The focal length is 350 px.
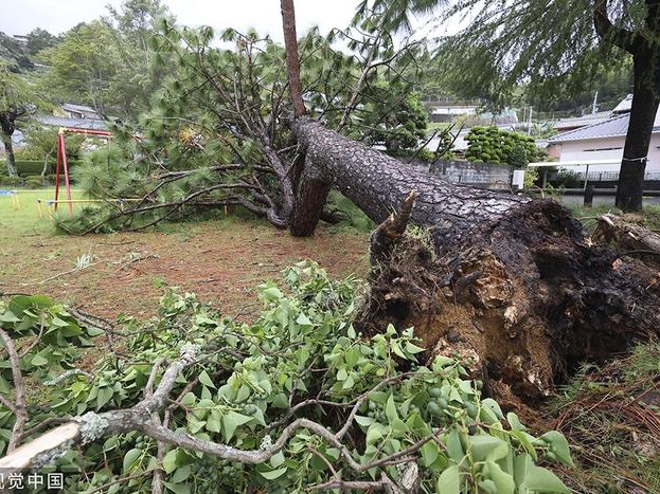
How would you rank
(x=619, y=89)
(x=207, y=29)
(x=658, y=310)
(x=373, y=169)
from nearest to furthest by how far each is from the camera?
1. (x=658, y=310)
2. (x=373, y=169)
3. (x=207, y=29)
4. (x=619, y=89)

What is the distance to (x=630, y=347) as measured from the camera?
1145 millimetres

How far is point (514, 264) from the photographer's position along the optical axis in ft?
3.80

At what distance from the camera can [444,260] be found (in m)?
1.21

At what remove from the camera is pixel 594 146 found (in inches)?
634

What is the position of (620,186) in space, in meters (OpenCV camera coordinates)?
(4.19, -0.87, 4.95)

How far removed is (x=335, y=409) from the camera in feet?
2.83

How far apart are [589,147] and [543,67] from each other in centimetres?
1491

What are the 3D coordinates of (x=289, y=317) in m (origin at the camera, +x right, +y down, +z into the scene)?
(-0.11, 0.19, 0.96)

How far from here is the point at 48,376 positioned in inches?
35.4

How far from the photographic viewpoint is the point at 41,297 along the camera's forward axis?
0.86 m

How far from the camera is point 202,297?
2392 mm

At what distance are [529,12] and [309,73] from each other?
110 inches

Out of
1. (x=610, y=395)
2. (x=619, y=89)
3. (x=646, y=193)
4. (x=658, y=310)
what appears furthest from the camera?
(x=619, y=89)

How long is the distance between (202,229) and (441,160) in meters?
6.30

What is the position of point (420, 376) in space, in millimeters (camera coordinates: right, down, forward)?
(183, 261, 709)

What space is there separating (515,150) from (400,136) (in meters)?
8.46

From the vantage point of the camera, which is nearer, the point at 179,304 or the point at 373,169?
the point at 179,304

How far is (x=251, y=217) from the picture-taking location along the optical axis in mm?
5543

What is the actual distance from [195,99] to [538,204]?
195 inches

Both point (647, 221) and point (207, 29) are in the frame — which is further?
point (207, 29)

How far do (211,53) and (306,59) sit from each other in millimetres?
1236

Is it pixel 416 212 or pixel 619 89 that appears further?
pixel 619 89
